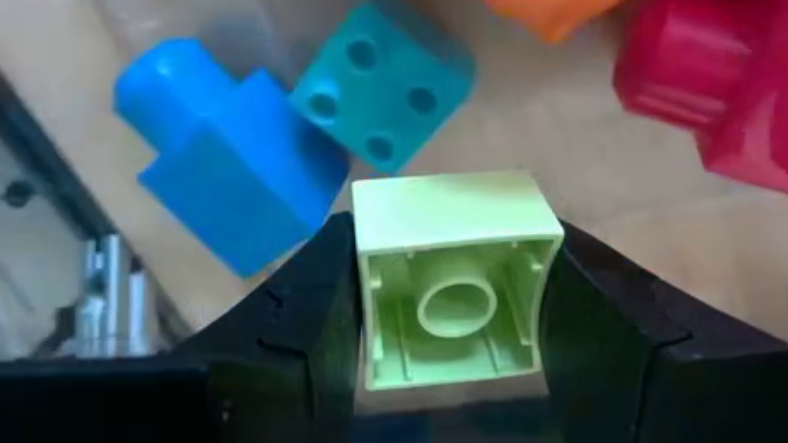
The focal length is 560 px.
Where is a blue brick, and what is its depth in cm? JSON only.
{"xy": [245, 175], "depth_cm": 13.4}
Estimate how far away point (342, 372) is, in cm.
7.8
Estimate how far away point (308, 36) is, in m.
0.149
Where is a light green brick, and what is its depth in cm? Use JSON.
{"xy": [458, 231], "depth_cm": 8.7}
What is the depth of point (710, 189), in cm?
14.7
